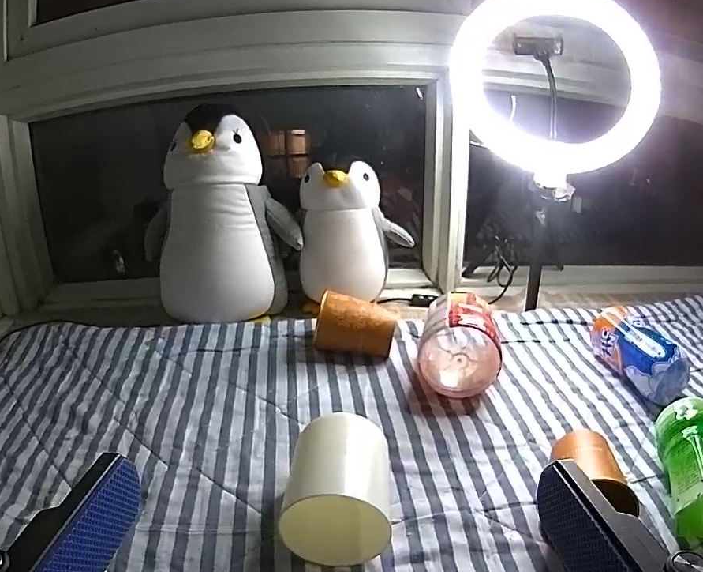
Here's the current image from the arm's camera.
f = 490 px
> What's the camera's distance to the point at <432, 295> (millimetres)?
721 mm.
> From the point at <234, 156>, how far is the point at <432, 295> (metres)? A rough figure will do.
0.35 m.
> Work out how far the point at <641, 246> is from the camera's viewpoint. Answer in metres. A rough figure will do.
0.80 m.
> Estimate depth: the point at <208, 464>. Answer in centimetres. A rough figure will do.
39 cm.
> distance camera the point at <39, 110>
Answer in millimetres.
598 mm.
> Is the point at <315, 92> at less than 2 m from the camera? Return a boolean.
True
